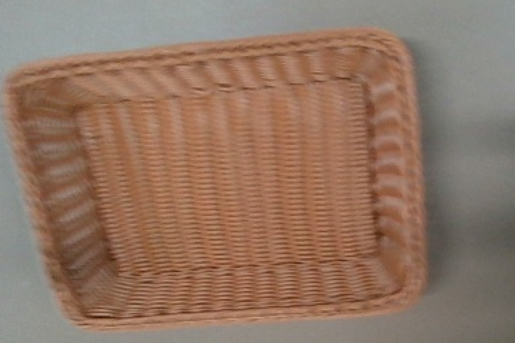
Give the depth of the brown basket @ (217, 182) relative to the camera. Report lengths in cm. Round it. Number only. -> 51
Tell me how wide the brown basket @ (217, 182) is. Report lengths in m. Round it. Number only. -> 0.24
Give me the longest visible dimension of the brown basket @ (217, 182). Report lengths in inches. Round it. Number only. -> 14
